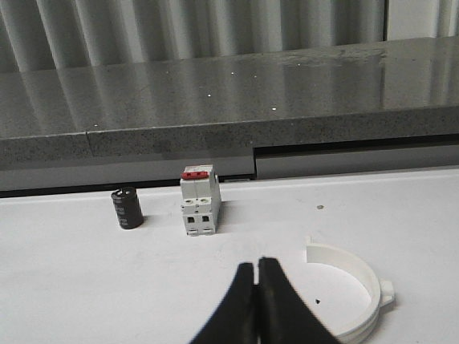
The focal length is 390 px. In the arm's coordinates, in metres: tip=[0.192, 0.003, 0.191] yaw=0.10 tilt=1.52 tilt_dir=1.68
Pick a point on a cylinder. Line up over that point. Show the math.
Cylinder: at (125, 200)
Spot straight below the gripper: below the picture
Offset right in the picture ~ -0.175 m
Offset up in the picture ~ 0.342 m
Picture right, in the arm's axes = (cos(yaw), sin(yaw)) = (cos(0.10), sin(0.10)) = (0.995, 0.100)
Picture up, in the arm's axes = (-sin(yaw), cos(yaw)) = (-0.100, 0.995)
Move = offset right * picture right + offset up * picture up = -0.175 * (0.995, 0.100) + 0.342 * (-0.100, 0.995) = (-0.208, 0.323) m
New position = tip + move = (0.192, 0.003) + (-0.208, 0.323) = (-0.016, 0.326) m
Length of the move = sqrt((-0.208)**2 + 0.323**2) = 0.384 m
Lined up before moving (within 0.02 m)? 0.384 >= 0.02, so no
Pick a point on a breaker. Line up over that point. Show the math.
Breaker: at (198, 182)
Spot straight below the gripper: below the picture
Offset right in the picture ~ -0.080 m
Offset up in the picture ~ 0.330 m
Picture right, in the arm's axes = (cos(yaw), sin(yaw)) = (cos(0.10), sin(0.10)) = (0.995, 0.100)
Picture up, in the arm's axes = (-sin(yaw), cos(yaw)) = (-0.100, 0.995)
Move = offset right * picture right + offset up * picture up = -0.080 * (0.995, 0.100) + 0.330 * (-0.100, 0.995) = (-0.113, 0.320) m
New position = tip + move = (0.192, 0.003) + (-0.113, 0.320) = (0.079, 0.323) m
Length of the move = sqrt((-0.113)**2 + 0.320**2) = 0.339 m
Lined up before moving (within 0.02 m)? 0.339 >= 0.02, so no
